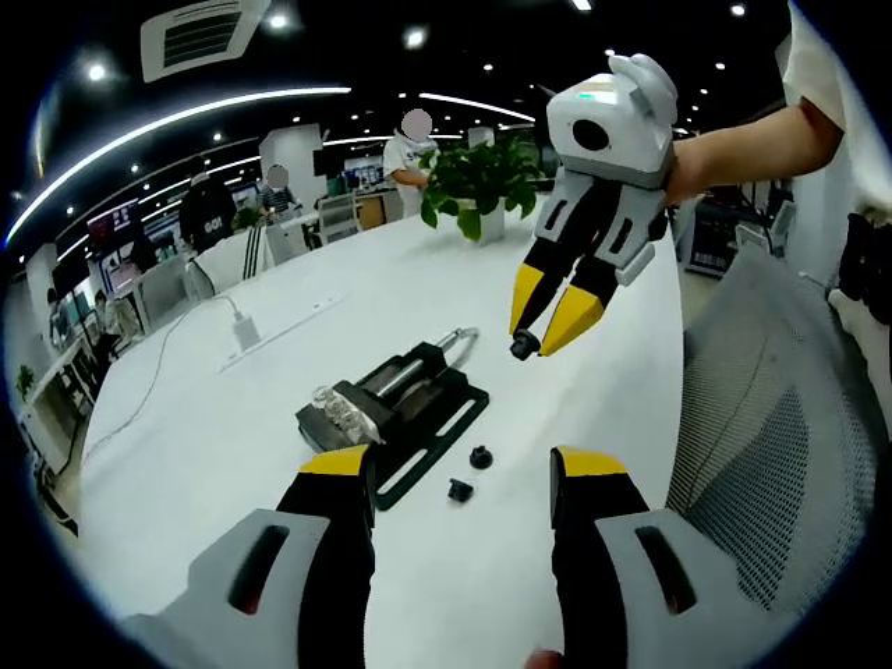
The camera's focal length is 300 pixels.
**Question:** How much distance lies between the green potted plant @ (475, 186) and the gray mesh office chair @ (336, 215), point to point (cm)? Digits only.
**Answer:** 280.9

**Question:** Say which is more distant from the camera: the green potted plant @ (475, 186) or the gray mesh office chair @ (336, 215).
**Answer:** gray mesh office chair

